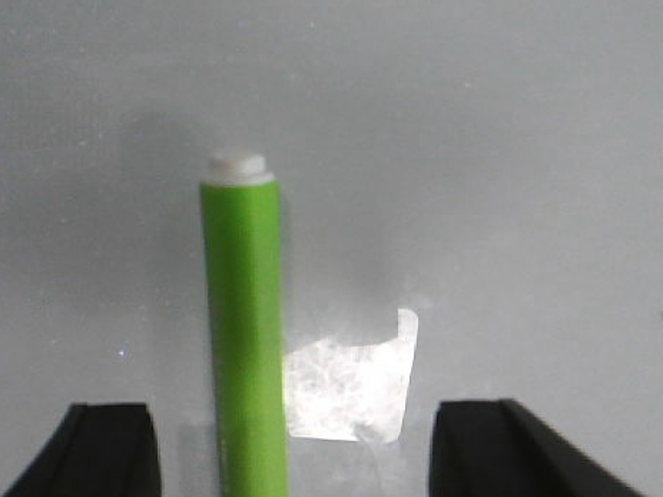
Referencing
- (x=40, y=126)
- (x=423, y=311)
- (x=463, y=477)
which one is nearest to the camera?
(x=463, y=477)

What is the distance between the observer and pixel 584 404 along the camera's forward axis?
172 mm

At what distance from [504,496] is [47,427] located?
4.28 inches

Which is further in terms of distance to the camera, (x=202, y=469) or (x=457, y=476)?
(x=202, y=469)

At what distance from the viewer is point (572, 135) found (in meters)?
0.158

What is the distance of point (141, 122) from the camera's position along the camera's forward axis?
14.4 centimetres

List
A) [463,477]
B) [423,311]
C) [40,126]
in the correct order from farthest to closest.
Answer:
[423,311], [40,126], [463,477]

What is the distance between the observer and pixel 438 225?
158 millimetres

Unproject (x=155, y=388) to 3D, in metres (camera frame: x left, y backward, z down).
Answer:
(0.040, -0.157, 0.032)

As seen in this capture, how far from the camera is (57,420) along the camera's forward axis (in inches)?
6.10

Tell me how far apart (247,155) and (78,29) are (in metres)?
0.042

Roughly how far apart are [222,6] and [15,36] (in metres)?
0.042

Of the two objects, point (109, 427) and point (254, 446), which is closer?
point (109, 427)

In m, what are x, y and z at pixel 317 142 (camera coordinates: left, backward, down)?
(0.003, -0.150, -0.022)

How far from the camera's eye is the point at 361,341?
0.161m

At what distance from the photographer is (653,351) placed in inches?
6.77

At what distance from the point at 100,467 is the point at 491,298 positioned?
10.1 centimetres

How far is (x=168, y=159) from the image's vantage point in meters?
0.147

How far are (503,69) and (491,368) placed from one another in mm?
67

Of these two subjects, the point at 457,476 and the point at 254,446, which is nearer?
the point at 457,476

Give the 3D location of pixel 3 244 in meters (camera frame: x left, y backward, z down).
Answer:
(0.069, -0.145, -0.001)

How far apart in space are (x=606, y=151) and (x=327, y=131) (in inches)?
2.41

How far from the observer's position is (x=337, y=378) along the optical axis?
0.162 metres
